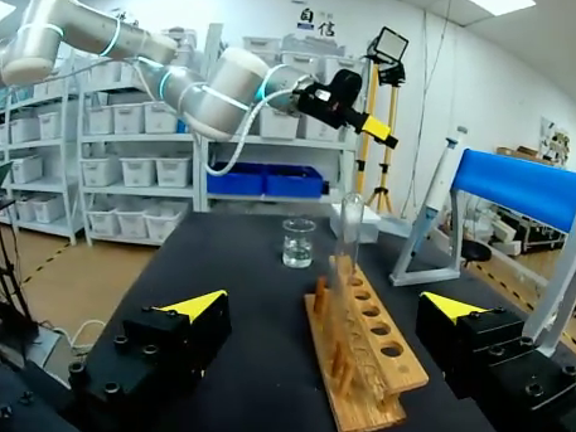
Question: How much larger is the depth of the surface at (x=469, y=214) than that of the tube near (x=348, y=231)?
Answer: about 7.7 feet

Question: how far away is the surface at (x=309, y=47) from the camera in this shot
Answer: about 6.8 feet

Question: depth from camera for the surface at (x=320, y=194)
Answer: about 6.4 feet

